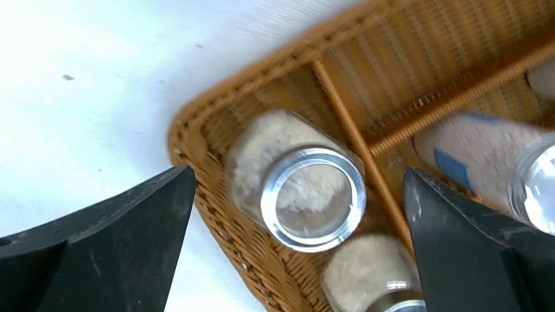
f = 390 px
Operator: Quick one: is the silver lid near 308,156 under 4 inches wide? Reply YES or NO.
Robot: YES
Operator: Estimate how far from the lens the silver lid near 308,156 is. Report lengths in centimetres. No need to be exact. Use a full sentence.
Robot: The silver lid near 308,156 has a depth from the camera of 24 centimetres.
